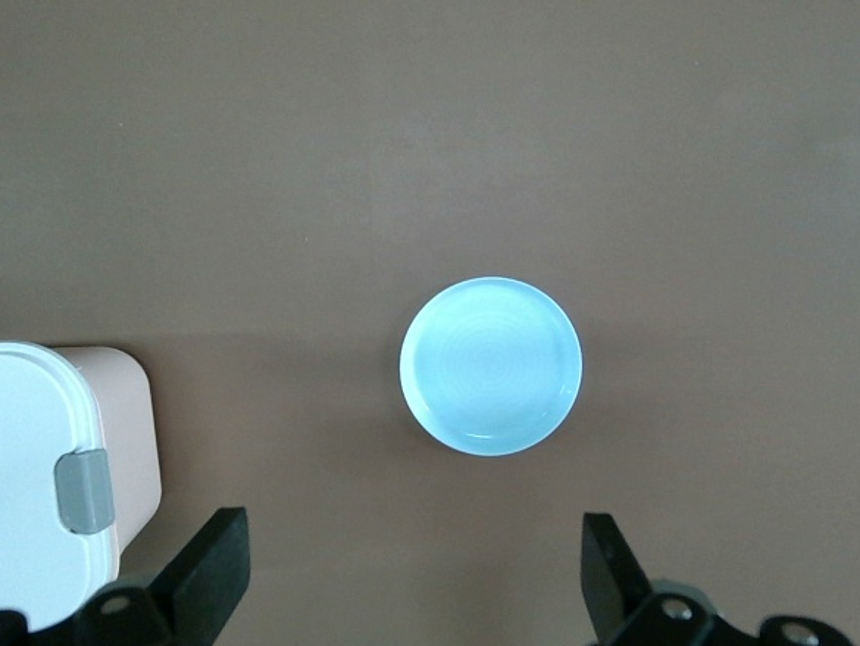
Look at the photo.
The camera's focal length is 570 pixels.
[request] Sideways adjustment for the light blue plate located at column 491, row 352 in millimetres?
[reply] 50mm right
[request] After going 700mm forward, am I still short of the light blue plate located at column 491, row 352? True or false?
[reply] false
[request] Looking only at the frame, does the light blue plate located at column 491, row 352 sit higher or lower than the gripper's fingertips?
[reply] higher
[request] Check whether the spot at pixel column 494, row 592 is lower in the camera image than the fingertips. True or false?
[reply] true
